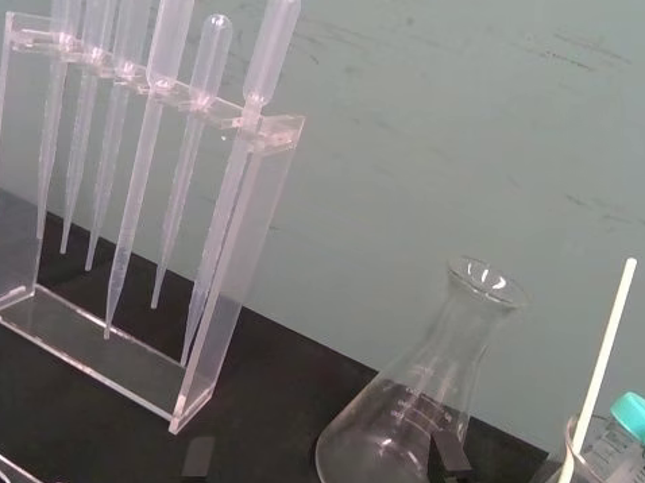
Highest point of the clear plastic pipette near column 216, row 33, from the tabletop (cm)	21.7
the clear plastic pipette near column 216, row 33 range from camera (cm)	23.3
